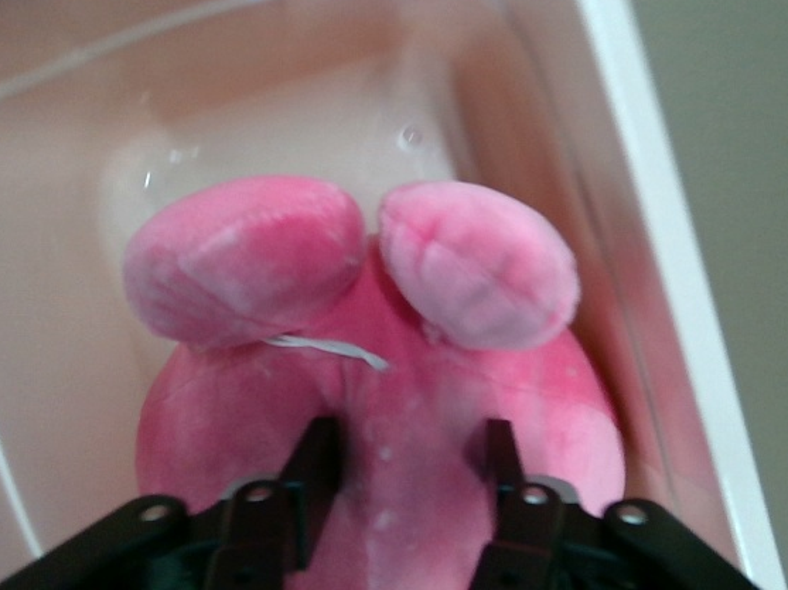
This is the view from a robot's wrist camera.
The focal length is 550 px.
Seen from my wrist camera, is the plush at (420, 337) above or below my line, and how far (inches)? Answer in JSON. Count up as positive. -> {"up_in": 1.4}
